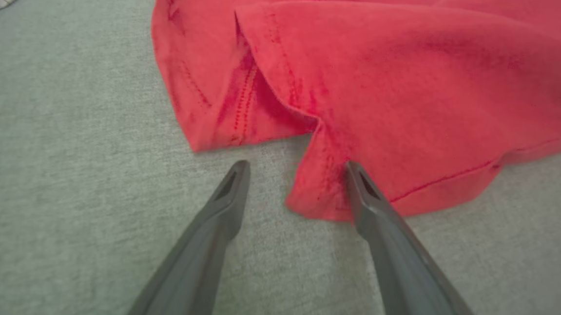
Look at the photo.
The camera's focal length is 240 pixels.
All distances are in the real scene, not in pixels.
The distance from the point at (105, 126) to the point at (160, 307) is 8.9 cm.
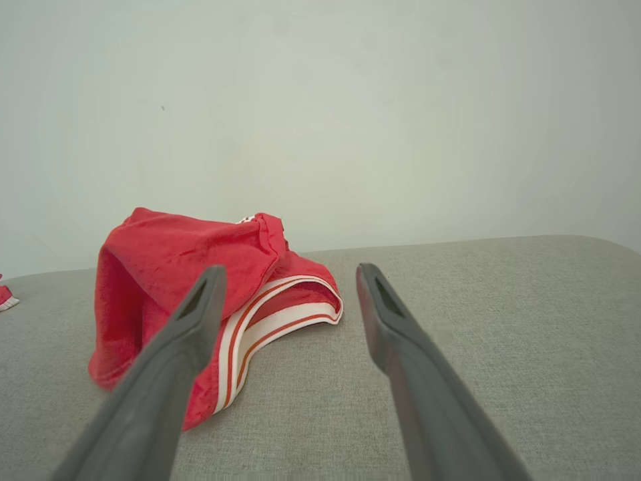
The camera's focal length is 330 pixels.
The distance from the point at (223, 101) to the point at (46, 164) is 42.3 cm.
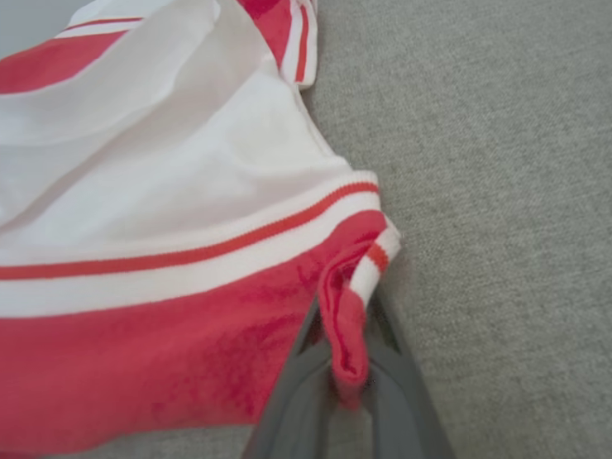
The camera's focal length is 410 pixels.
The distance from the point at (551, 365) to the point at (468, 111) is 8.3 cm.
